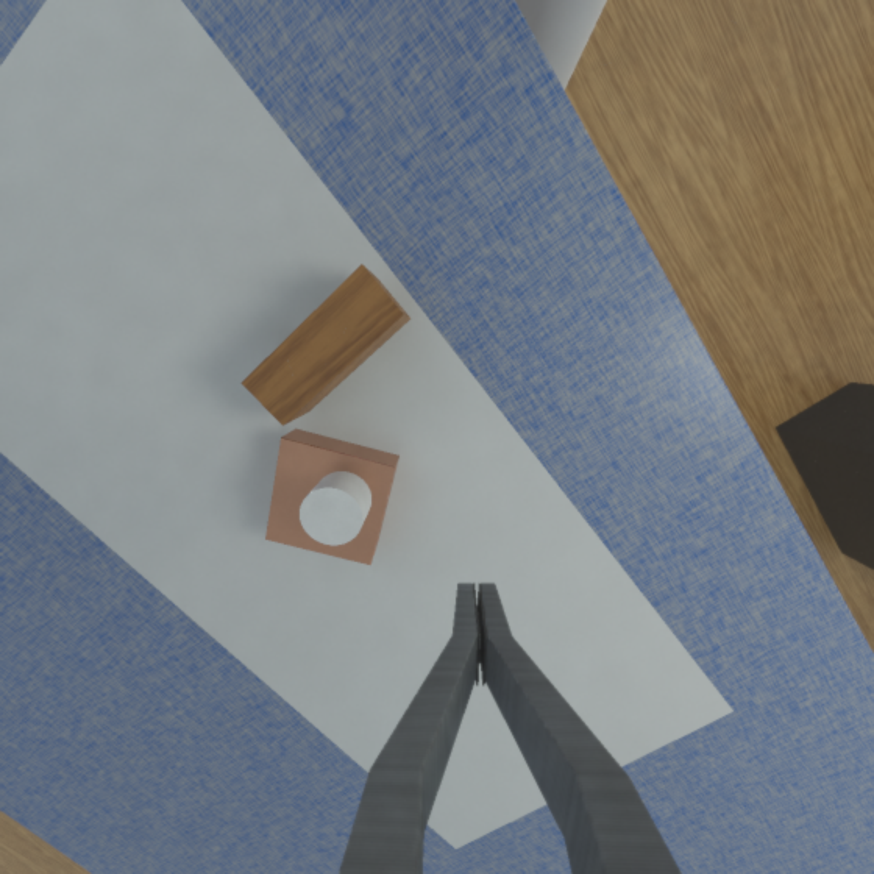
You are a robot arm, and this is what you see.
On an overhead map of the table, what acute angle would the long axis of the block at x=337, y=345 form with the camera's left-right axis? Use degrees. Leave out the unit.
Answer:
40
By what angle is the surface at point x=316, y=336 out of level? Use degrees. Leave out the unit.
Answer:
0
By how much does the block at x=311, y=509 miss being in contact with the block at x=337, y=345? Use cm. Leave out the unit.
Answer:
1.4
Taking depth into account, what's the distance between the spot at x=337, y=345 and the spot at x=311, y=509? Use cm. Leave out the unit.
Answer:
9.8
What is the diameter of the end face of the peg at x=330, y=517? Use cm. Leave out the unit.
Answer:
3.8
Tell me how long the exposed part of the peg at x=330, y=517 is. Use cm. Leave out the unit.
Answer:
2.8
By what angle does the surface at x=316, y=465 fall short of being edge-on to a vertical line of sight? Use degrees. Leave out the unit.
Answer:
90
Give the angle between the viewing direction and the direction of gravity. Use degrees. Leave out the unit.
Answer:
15
